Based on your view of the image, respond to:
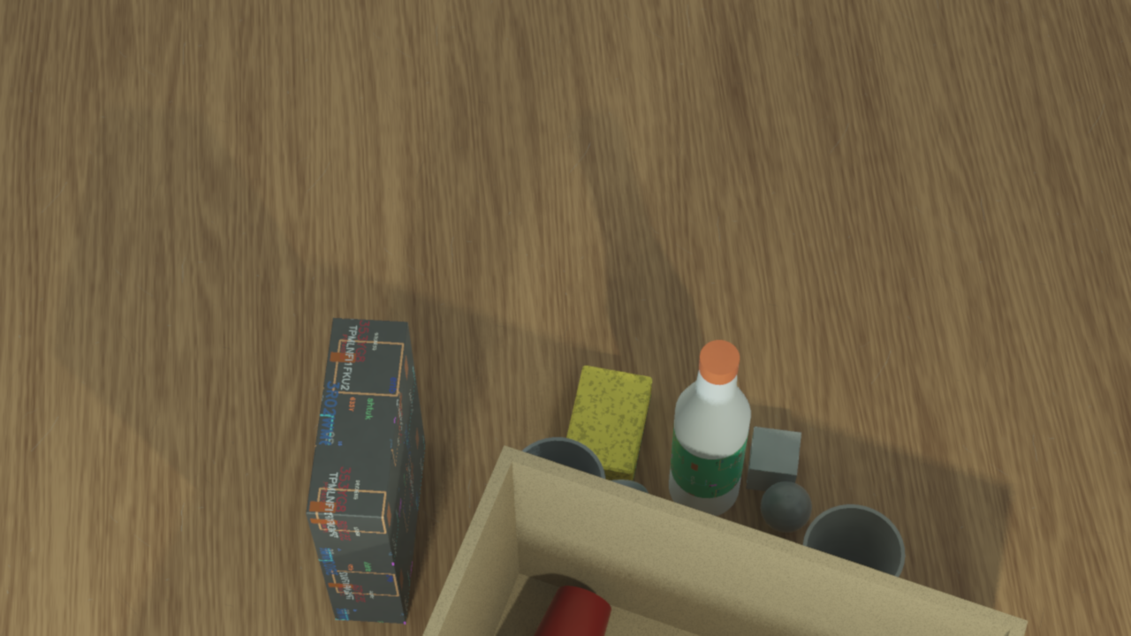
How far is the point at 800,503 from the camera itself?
1.732m

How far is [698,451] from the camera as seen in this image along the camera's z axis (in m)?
1.662

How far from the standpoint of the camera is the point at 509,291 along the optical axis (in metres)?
1.878

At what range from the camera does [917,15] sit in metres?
2.027

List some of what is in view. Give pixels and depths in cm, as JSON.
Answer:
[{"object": "cube", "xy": [772, 458], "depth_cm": 175.2}, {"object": "sponge", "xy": [611, 418], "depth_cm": 178.1}]

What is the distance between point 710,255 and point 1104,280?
35.3 centimetres

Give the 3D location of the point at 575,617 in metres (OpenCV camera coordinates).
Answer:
(0.008, 0.237, 1.660)

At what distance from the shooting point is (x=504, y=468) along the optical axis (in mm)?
1550

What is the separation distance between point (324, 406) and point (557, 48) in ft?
1.861

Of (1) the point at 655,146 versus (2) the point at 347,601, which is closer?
(2) the point at 347,601

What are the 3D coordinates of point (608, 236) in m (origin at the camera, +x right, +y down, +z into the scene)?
(0.039, -0.074, 1.906)

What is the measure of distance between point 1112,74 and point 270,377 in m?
0.843

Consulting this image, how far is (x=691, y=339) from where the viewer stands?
185.3 cm

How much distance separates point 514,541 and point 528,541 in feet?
0.038

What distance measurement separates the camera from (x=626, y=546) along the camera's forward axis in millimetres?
1611

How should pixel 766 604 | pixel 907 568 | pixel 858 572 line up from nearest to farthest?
1. pixel 858 572
2. pixel 766 604
3. pixel 907 568

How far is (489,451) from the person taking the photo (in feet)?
5.908

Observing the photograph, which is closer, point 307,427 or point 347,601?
point 347,601
